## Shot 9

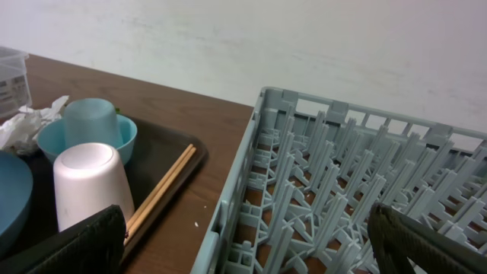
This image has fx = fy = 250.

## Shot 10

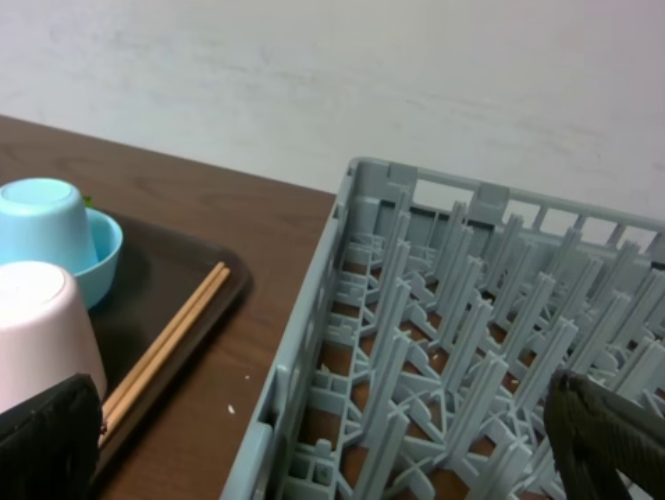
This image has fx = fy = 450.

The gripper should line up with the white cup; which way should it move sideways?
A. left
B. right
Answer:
A.
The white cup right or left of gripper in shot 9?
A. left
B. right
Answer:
A.
